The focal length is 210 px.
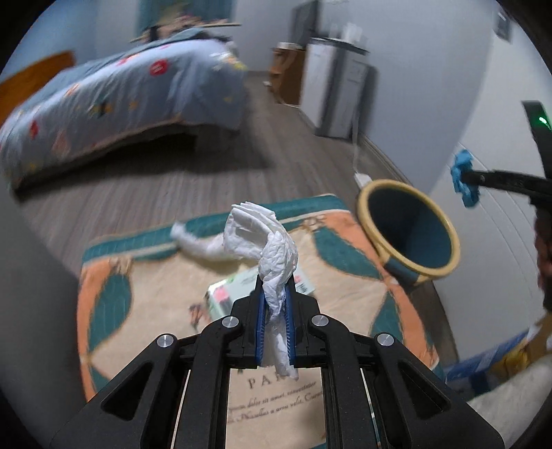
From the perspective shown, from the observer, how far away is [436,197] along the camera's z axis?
21.14 inches

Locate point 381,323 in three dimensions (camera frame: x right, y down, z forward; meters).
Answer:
(0.145, 0.131, 0.247)

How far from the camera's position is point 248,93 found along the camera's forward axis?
1685 millimetres

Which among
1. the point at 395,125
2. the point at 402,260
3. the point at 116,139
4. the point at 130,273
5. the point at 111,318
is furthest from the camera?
the point at 395,125

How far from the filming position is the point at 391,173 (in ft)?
3.02

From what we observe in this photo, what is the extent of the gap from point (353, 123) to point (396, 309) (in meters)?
1.17

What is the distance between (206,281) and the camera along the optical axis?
0.909 feet

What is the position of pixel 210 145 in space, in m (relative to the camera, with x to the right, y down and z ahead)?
(-0.290, -0.359, 0.849)

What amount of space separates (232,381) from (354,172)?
37.19 inches

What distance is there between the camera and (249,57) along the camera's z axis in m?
2.34

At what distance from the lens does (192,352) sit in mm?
62

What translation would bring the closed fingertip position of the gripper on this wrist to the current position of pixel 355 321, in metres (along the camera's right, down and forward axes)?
(0.106, 0.090, 0.121)

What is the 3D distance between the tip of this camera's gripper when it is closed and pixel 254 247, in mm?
27

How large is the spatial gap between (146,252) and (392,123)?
1.10 m

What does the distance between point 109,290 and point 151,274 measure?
0.08 metres

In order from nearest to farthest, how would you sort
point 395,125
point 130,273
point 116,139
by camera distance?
point 130,273, point 116,139, point 395,125

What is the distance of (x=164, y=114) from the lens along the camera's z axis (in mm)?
651

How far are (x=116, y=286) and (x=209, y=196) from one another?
515mm

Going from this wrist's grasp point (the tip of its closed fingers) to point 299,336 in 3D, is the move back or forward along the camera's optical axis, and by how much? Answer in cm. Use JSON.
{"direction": "back", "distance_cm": 6.1}

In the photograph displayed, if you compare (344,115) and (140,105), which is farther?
(344,115)

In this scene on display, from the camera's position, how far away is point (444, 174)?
0.49 m

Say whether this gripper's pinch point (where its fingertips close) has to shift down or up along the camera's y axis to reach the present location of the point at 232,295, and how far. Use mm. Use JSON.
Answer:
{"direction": "down", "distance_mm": 48}

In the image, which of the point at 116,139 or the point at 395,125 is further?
the point at 395,125

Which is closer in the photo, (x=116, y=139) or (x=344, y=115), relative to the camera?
(x=116, y=139)

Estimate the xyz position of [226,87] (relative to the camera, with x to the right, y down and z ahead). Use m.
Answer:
(-0.184, -0.513, 0.637)

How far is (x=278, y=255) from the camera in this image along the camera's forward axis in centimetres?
11.4

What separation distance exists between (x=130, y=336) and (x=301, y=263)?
26.8cm
